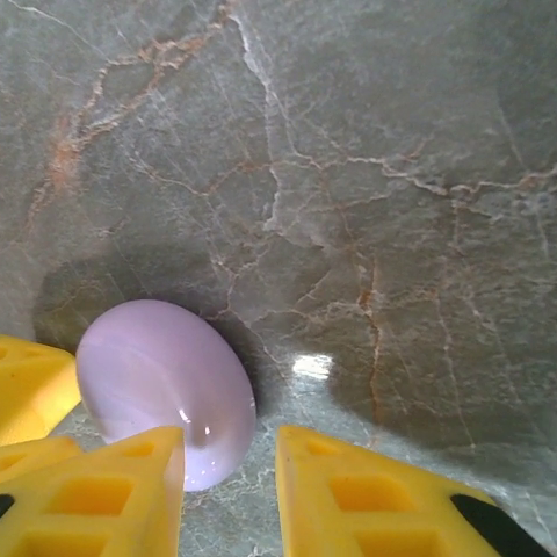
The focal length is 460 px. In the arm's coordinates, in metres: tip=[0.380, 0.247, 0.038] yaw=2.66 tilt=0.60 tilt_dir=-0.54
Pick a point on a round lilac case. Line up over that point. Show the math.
Round lilac case: pixel (156, 366)
Going straight down, the gripper lands at: (240, 433)
Offset right in the picture ~ -0.018 m
Offset up in the picture ~ 0.013 m
Picture right, in the arm's axes = (cos(yaw), sin(yaw)) = (cos(2.66), sin(2.66)) = (-0.886, 0.463)
Picture up, in the arm's axes = (-sin(yaw), cos(yaw)) = (-0.463, -0.886)
Move = offset right * picture right + offset up * picture up = -0.018 * (-0.886, 0.463) + 0.013 * (-0.463, -0.886) = (0.010, -0.020) m
New position = tip + move = (0.380, 0.247) + (0.010, -0.020) = (0.390, 0.227) m
Length of the move = sqrt(0.010**2 + (-0.020)**2) = 0.022 m
Lined up before moving (within 0.02 m)? 0.022 >= 0.02, so no
